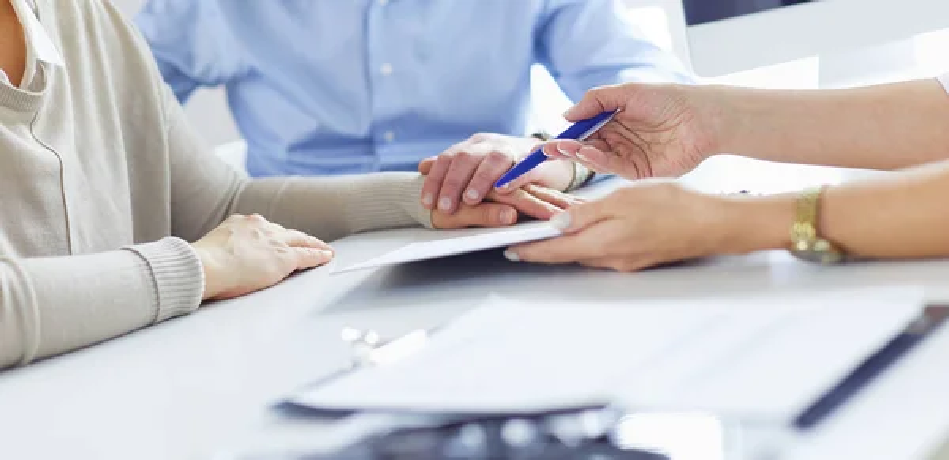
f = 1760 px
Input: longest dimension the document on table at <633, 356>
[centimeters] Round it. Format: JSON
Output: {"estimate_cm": 35}
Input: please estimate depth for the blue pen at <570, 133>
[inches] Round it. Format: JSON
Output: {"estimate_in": 58}
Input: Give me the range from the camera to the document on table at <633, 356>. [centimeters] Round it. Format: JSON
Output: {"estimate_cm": 99}
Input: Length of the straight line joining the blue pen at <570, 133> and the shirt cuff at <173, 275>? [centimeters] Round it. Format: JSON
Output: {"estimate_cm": 38}
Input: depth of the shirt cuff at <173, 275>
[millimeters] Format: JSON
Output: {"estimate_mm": 1280}
